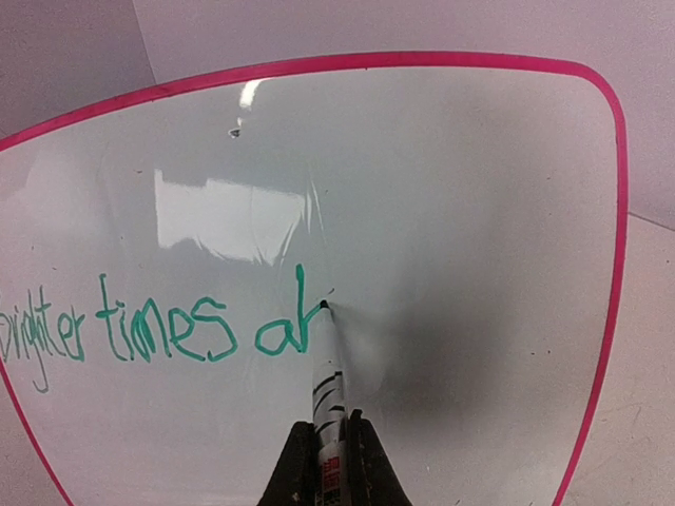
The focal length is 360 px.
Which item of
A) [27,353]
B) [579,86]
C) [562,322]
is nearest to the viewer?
[579,86]

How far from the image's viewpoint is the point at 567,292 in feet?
0.425

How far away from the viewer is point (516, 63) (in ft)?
0.364

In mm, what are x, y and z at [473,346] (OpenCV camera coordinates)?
(58, 37, 137)

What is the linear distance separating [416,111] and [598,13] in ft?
0.342

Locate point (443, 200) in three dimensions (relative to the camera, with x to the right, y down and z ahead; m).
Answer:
(0.040, -0.020, 0.125)

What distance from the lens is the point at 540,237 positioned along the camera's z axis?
125mm

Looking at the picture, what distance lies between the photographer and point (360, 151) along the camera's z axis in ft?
0.402

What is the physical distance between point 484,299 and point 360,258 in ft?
0.170

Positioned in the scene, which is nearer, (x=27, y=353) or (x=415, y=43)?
(x=415, y=43)

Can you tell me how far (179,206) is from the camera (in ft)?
0.425

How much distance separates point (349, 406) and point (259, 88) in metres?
0.131

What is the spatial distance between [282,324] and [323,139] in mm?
71

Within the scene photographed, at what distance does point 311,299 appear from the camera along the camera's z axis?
13.6cm

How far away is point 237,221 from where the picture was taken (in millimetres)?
130

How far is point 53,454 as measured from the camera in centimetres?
17.1

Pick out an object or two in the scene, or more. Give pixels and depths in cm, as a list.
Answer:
- white marker (330, 392): 9.9 cm

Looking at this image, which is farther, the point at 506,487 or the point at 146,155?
the point at 506,487
